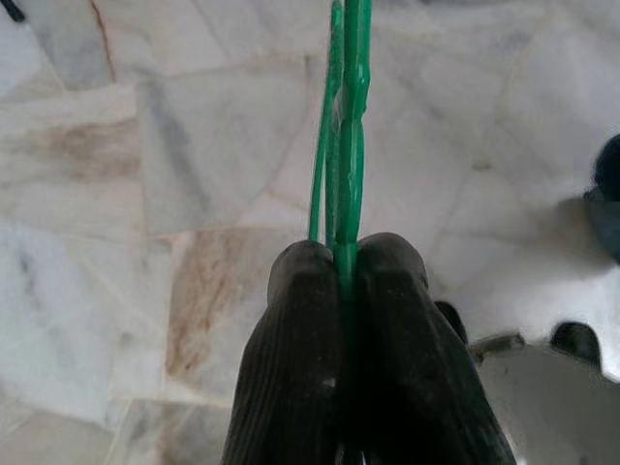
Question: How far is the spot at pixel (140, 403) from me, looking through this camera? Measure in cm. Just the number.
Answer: 67.9

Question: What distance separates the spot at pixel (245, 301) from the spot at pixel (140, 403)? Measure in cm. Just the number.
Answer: 25.3

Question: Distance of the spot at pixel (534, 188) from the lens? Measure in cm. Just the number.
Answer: 65.2

